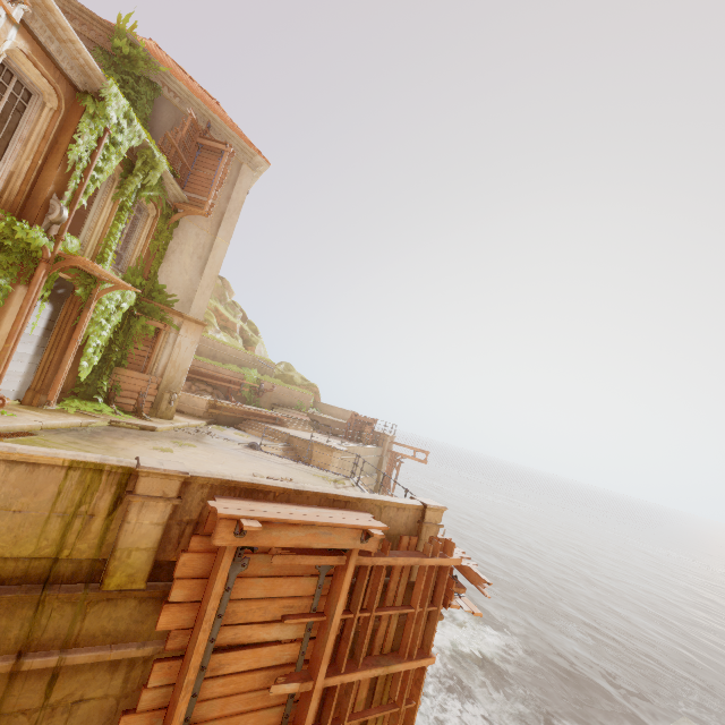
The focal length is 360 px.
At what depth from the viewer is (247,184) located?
17.4 meters

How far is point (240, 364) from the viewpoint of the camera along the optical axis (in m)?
25.8

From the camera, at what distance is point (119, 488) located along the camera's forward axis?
454 centimetres

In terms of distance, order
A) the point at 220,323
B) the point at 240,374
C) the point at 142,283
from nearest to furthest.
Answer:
1. the point at 142,283
2. the point at 240,374
3. the point at 220,323

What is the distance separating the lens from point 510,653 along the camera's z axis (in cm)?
1952

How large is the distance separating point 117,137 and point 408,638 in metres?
14.6

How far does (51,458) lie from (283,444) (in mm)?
15758

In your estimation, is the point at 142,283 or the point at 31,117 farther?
the point at 142,283

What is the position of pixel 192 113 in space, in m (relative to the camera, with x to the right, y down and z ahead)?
(-6.65, -9.70, 14.15)

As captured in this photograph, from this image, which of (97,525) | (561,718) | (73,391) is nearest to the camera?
(97,525)

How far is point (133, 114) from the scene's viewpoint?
420 inches

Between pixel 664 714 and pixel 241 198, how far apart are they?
33.3 metres

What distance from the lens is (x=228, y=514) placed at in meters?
4.48

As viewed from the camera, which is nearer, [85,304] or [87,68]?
[87,68]

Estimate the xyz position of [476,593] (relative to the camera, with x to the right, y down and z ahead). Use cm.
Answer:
(854, 1730, 2720)

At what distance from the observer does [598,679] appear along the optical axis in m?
20.0

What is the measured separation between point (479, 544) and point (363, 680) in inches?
1597

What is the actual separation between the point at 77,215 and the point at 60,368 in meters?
9.61

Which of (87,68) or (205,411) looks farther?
(205,411)

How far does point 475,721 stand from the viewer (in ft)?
45.8

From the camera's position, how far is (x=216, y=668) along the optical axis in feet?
16.4

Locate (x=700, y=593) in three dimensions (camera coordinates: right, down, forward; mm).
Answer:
(45445, 30982, 48719)

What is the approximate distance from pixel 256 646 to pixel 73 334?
1112cm
